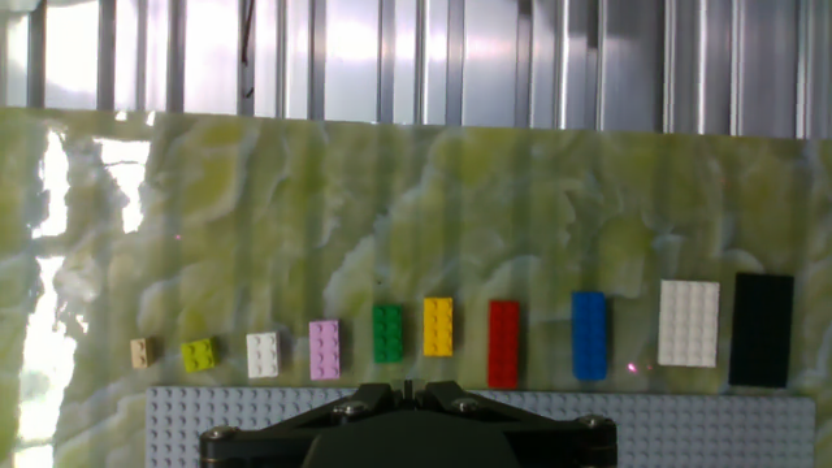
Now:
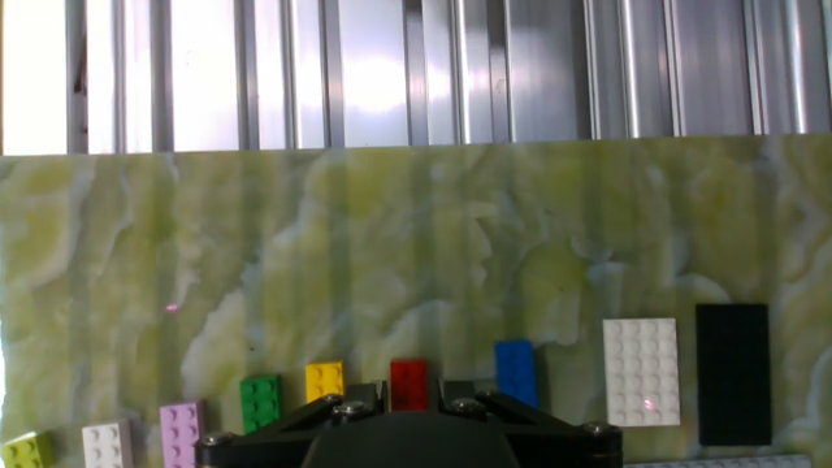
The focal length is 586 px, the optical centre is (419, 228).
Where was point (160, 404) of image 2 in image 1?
[308, 320]
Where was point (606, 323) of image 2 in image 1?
[664, 282]
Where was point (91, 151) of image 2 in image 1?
[257, 114]
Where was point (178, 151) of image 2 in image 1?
[328, 120]
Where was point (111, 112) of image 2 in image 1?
[273, 83]
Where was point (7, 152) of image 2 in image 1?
[187, 110]
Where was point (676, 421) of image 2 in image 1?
[712, 364]
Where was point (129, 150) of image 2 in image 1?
[287, 114]
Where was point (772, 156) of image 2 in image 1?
[810, 157]
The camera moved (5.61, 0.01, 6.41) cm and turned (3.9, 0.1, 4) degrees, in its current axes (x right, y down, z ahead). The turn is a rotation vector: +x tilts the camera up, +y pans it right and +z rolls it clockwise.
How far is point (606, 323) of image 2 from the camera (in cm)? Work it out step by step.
In image 1: (664, 282)
Lens distortion: small
With the camera's turn undone = (664, 282) rotated by (-3.9, -0.1, -4) degrees = (669, 305)
Parallax in x = 669 - 606 = 63 px
Pixels from centre = 669 - 419 = 250 px
Depth = (focal length · move right - pixels from centre · move ahead) / parallax = (586 · 5.61 - 250 · 6.41) / 63 = (3287.46 - 1602.5) / 63 = 1684.96 / 63 = 26.7 cm
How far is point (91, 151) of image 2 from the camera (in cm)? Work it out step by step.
In image 1: (257, 114)
Lens distortion: small
With the camera's turn undone = (257, 114) rotated by (-3.9, -0.1, -4) degrees = (251, 166)
Parallax in x = 251 - 91 = 160 px
Pixels from centre = 251 - 419 = -168 px
Depth = (focal length · move right - pixels from centre · move ahead) / parallax = (586 · 5.61 - (-168) · 6.41) / 160 = (3287.46 - (-1076.88)) / 160 = 4364.34 / 160 = 27.3 cm
